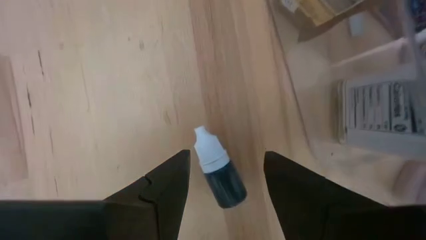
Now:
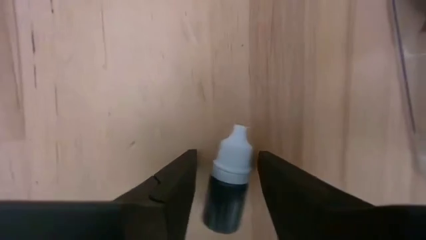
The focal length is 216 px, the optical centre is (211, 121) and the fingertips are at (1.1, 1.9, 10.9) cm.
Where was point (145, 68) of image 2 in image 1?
[121, 106]
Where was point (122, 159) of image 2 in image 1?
[110, 181]
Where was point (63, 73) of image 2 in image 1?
[55, 119]
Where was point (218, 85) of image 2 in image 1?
[180, 110]
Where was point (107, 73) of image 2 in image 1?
[91, 115]
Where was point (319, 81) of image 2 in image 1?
[259, 97]
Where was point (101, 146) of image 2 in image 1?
[92, 173]
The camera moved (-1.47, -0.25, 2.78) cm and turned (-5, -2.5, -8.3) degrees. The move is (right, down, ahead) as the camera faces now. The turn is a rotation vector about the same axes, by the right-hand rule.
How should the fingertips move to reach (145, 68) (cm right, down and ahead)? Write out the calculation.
Same point in image 1: (121, 106)
Lens distortion: small
With the camera's turn undone = (121, 106) rotated by (5, 2.5, 8.3) degrees = (135, 75)
Disparity in x = 135 - 145 = -10 px
Pixels from centre = 135 - 211 = -76 px
Depth = (focal length * move right - pixels from centre * move ahead) / disparity = (216 * (-1.47) - (-76) * 2.78) / (-10) = (-317.52 - (-211.28)) / (-10) = -106.24 / (-10) = 10.6 cm
Right of the camera = (x - centre x) * depth / focal length = (145 - 211) * 10.6 / 216 = -3.2 cm
Down from the camera = (y - centre y) * depth / focal length = (68 - 121) * 10.6 / 216 = -2.6 cm
Offset = (right, down, depth) - fingertips = (-3.2, -2.6, 10.6) - (1.1, 1.9, 10.9) = (-4.3, -4.5, -0.3) cm
Between the fingers? no
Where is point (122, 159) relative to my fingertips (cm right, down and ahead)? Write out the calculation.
Same point in image 1: (110, 181)
Lens distortion: small
With the camera's turn undone = (110, 181) rotated by (5, 2.5, 8.3) degrees = (117, 146)
Disparity in y = 146 - 159 = -13 px
Pixels from centre = 146 - 121 = 25 px
Depth = (focal length * move down - pixels from centre * move ahead) / disparity = (216 * (-0.25) - 25 * 2.78) / (-13) = (-54 - 69.5) / (-13) = -123.5 / (-13) = 9.5 cm
Right of the camera = (x - centre x) * depth / focal length = (122 - 211) * 9.5 / 216 = -3.9 cm
Down from the camera = (y - centre y) * depth / focal length = (159 - 121) * 9.5 / 216 = 1.7 cm
Offset = (right, down, depth) - fingertips = (-3.9, 1.7, 9.5) - (1.1, 1.9, 10.9) = (-5.0, -0.2, -1.4) cm
Between the fingers? no
